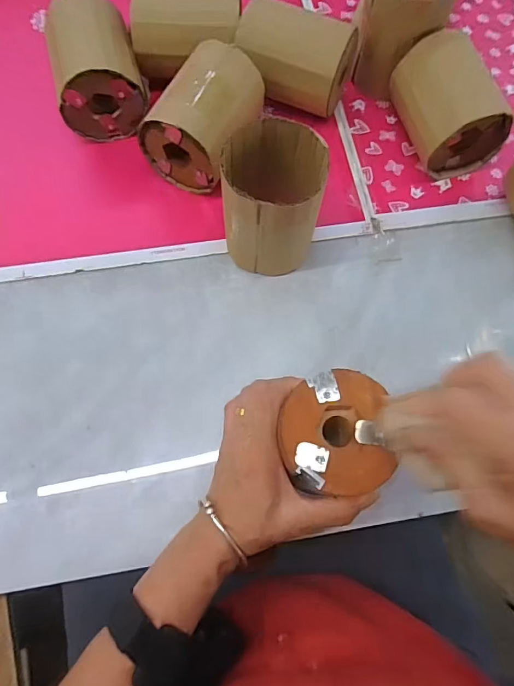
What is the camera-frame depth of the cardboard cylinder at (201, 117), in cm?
41.5
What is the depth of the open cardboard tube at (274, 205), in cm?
37.6
